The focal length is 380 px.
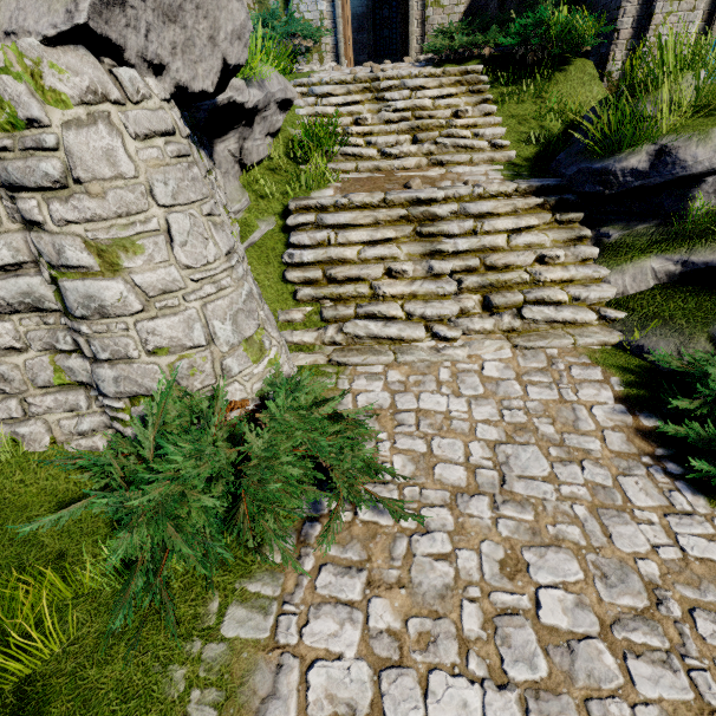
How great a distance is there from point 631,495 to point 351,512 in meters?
2.69

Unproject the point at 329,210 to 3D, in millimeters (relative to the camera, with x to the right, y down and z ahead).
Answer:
(-498, -2523, 6495)

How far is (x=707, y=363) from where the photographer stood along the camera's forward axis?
14.2 feet

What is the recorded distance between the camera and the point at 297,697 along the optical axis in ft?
7.79

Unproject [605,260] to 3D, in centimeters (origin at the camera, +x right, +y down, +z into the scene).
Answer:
(380, -150, 583)

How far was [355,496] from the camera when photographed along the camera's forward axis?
10.8 ft

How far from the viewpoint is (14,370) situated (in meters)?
3.59

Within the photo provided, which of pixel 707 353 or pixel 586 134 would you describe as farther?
pixel 586 134

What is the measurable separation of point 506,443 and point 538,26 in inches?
376

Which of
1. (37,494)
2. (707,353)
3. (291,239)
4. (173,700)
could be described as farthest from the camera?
(291,239)

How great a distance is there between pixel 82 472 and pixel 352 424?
2780 millimetres

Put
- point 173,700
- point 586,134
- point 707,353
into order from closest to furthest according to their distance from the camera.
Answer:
point 173,700, point 707,353, point 586,134

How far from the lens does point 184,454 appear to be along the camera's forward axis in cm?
259

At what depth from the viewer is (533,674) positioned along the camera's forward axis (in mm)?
2491

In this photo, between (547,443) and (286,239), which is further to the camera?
(286,239)

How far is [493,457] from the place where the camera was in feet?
13.1

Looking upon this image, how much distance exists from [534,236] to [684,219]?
202 centimetres

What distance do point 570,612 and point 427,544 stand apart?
111cm

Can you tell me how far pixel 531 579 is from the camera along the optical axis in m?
2.99

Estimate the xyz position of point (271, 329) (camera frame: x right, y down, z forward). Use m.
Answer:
(-0.97, -0.32, 4.23)

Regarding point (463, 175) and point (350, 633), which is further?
point (463, 175)

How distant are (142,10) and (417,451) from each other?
4642 millimetres

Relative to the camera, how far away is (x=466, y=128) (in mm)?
8141
